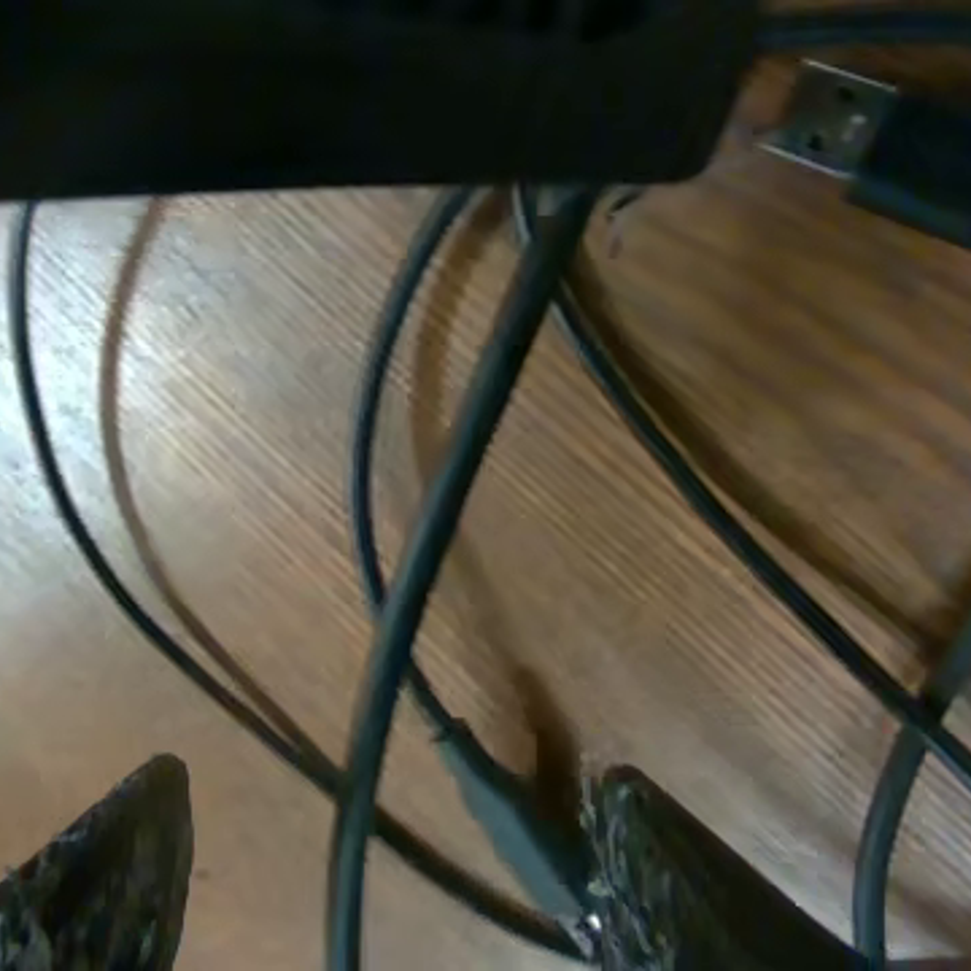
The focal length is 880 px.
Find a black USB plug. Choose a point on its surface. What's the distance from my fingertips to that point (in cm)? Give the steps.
Where the fingertips would meet: pixel (397, 804), depth ≈ 9.5 cm
Black USB plug: pixel (950, 171), depth ≈ 10.7 cm
Forward = object depth - fingertip depth = 10.7 - 9.5 = 1.2 cm
Right of the fingertips ≈ 6.8 cm
Down from the fingertips ≈ -7.3 cm
Straight-line distance = √(forward² + right² + down²) = √(1.2² + 6.8² + (-7.3)²) = 10.0 cm
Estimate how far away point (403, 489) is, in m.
0.155
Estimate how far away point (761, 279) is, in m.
0.122
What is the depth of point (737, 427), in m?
0.128
